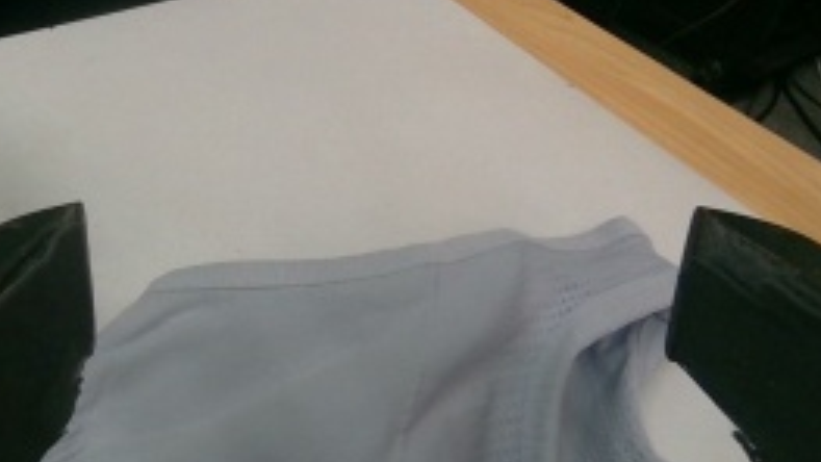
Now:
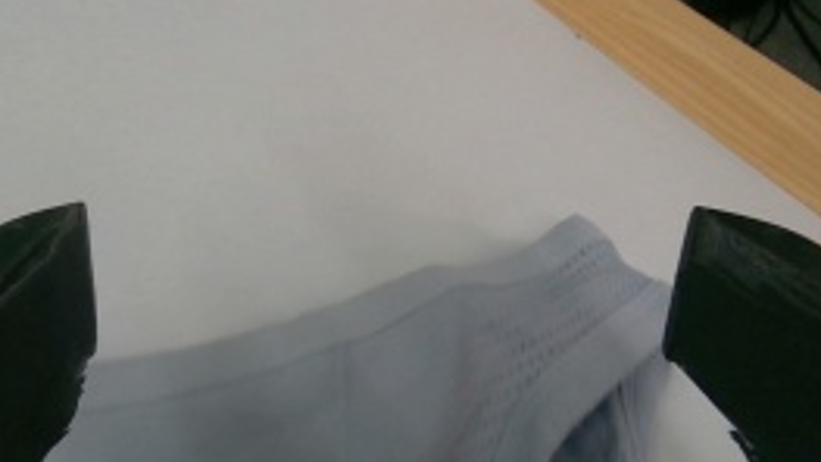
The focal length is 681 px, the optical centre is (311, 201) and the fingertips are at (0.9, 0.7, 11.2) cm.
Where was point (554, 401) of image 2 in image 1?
[586, 322]
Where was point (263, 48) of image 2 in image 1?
[318, 89]
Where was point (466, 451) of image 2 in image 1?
[515, 347]
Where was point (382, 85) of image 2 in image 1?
[414, 118]
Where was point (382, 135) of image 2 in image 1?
[415, 154]
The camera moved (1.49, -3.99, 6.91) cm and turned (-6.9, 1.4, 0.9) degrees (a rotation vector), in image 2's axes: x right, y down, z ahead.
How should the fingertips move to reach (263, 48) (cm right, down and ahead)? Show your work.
In image 1: (318, 89)
Lens distortion: small
Corrected for the turn = (318, 89) rotated by (6.9, -1.4, -0.9) degrees = (299, 3)
Disparity in y = 3 - 48 = -45 px
Pixels from centre = 3 - 201 = -198 px
Depth = (focal length × move down - pixels from centre × move ahead) / disparity = (681 × (-3.99) - (-198) × 6.91) / (-45) = (-2717.19 - (-1368.18)) / (-45) = -1349.01 / (-45) = 30.0 cm
Right of the camera = (x - centre x) × depth / focal length = (263 - 311) × 30.0 / 681 = -2.1 cm
Down from the camera = (y - centre y) × depth / focal length = (48 - 201) × 30.0 / 681 = -6.7 cm
Offset = (right, down, depth) - fingertips = (-2.1, -6.7, 30.0) - (0.9, 0.7, 11.2) = (-3.0, -7.4, 18.8) cm
Between the fingers? no
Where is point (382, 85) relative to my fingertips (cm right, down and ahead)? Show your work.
In image 1: (414, 118)
Lens distortion: small
Corrected for the turn = (414, 118) rotated by (6.9, -1.4, -0.9) degrees = (397, 32)
Disparity in y = 32 - 85 = -53 px
Pixels from centre = 32 - 201 = -169 px
Depth = (focal length × move down - pixels from centre × move ahead) / disparity = (681 × (-3.99) - (-169) × 6.91) / (-53) = (-2717.19 - (-1167.79)) / (-53) = -1549.4 / (-53) = 29.2 cm
Right of the camera = (x - centre x) × depth / focal length = (382 - 311) × 29.2 / 681 = 3.0 cm
Down from the camera = (y - centre y) × depth / focal length = (85 - 201) × 29.2 / 681 = -5.0 cm
Offset = (right, down, depth) - fingertips = (3.0, -5.0, 29.2) - (0.9, 0.7, 11.2) = (2.1, -5.7, 18.0) cm
Between the fingers? no
